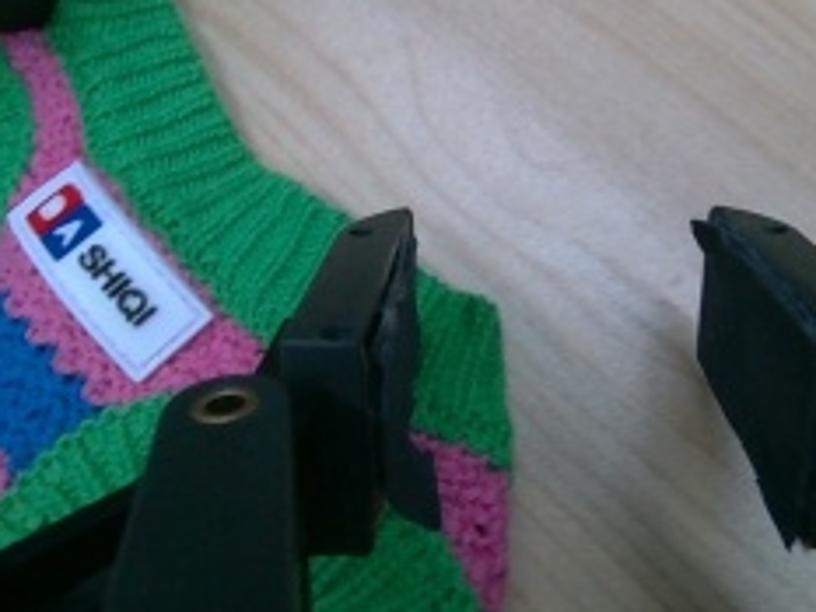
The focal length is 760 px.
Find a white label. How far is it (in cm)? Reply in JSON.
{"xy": [113, 271], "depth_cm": 11.6}
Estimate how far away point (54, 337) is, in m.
0.113
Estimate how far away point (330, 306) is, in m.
0.072
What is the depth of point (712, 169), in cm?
13.0
